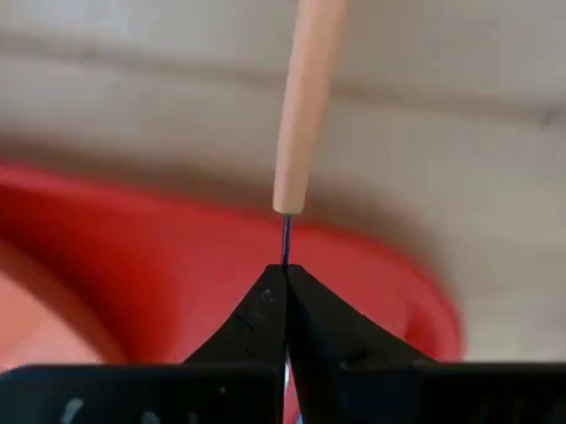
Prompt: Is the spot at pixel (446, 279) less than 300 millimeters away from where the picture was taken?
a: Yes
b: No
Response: a

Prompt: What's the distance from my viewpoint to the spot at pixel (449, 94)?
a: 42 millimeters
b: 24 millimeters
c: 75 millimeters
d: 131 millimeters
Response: d

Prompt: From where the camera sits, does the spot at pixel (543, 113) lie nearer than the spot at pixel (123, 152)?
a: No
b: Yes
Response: b

